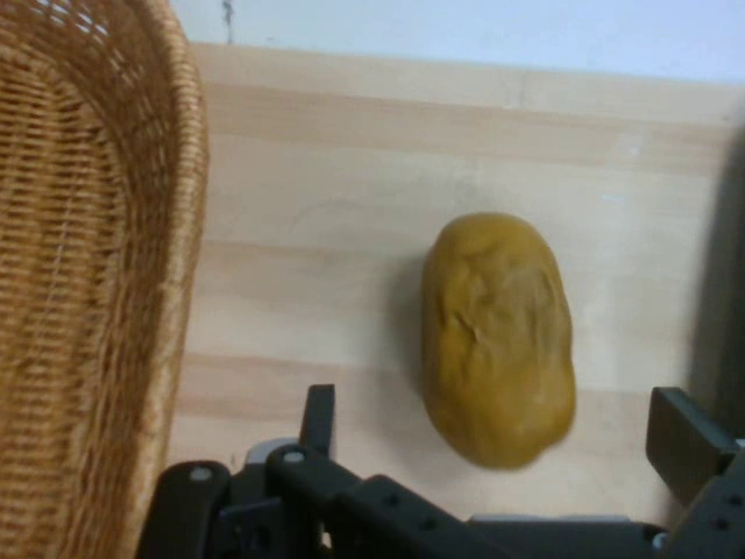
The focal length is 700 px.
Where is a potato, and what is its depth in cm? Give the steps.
Pixel: (497, 384)
Edges: (498, 214), (498, 467)
Span in the image = 467 − 214 = 253 px
Physical span ≈ 8.9 cm
Distance = focal length × physical span / span in the image = 700 × 8.9 / 253 = 24.6 cm
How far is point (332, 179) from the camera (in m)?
0.31
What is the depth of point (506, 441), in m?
0.23
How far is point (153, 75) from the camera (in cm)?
25.8
